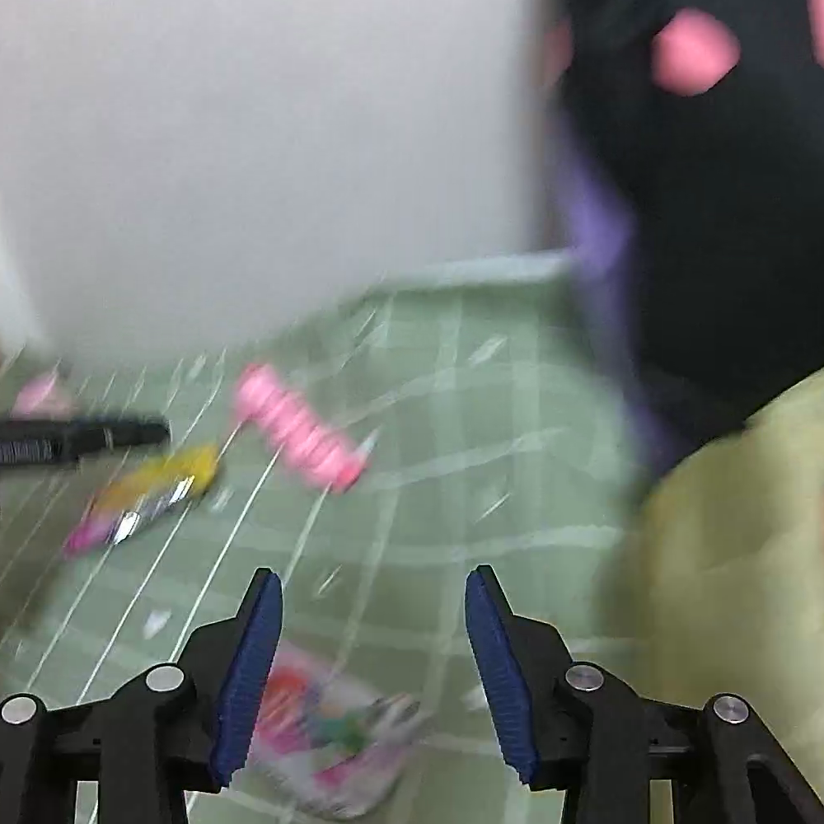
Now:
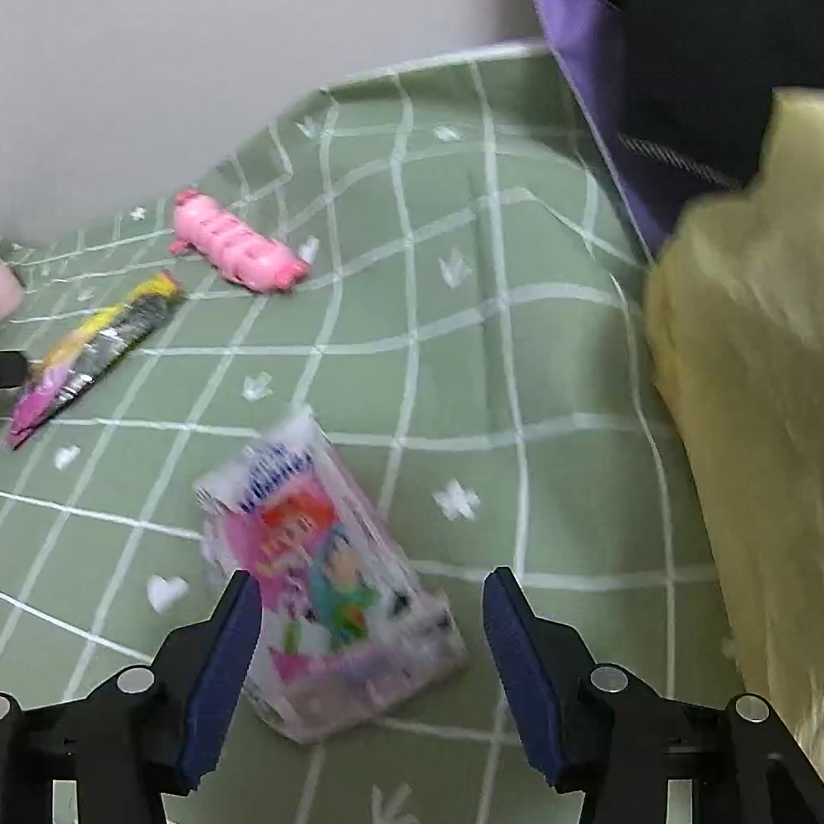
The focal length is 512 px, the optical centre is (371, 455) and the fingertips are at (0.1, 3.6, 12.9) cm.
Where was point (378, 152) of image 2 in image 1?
[429, 360]
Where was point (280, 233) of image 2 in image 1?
[341, 423]
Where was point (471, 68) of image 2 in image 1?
[514, 283]
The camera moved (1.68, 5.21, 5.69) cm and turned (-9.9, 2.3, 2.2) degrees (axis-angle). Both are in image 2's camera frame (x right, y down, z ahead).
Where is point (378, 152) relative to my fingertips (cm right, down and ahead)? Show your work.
In image 1: (429, 360)
Lens distortion: too large to triangulate
Depth ≈ 23.7 cm
Right of the camera ≈ 0.4 cm
Down from the camera ≈ -16.1 cm
From the fingertips = (right, down, depth) - fingertips = (0.4, -16.1, 23.7) - (0.1, 3.6, 12.9) = (0.3, -19.7, 10.8) cm
Would the fingertips close on that exact spot? no
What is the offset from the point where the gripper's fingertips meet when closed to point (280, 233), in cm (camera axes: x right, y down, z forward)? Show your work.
In image 1: (341, 423)
Lens distortion: too large to triangulate
Depth ≈ 28.7 cm
Right of the camera ≈ -5.6 cm
Down from the camera ≈ -13.5 cm
From the fingertips = (right, down, depth) - fingertips = (-5.6, -13.5, 28.7) - (0.1, 3.6, 12.9) = (-5.7, -17.1, 15.8) cm
Would the fingertips close on that exact spot? no
